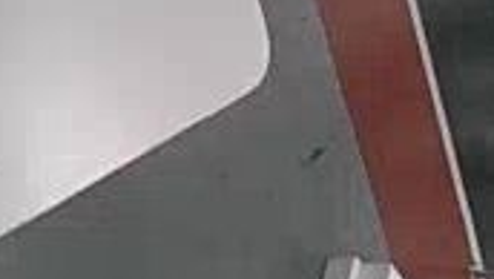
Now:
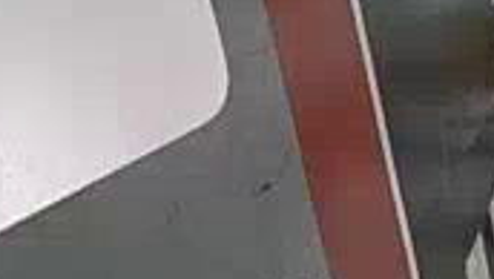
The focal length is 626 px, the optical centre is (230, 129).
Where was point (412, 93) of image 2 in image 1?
[464, 53]
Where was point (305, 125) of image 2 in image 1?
[355, 91]
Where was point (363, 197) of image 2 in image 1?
[417, 162]
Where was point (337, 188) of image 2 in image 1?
[390, 154]
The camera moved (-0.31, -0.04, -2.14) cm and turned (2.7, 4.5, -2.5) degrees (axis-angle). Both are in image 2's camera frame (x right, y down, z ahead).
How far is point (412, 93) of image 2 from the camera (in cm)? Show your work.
Same point in image 1: (464, 53)
Lens distortion: small
Corrected for the turn = (464, 53) rotated by (-2.7, -4.5, 2.5) degrees = (411, 93)
Parallax in x = 411 - 412 = -1 px, too small to triangulate
Depth ≈ 353.7 cm
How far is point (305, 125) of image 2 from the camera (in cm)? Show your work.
Same point in image 1: (355, 91)
Lens distortion: small
Corrected for the turn = (355, 91) rotated by (-2.7, -4.5, 2.5) degrees = (305, 125)
Parallax in x = 305 - 305 = 0 px, too small to triangulate
Depth ≈ 237.2 cm
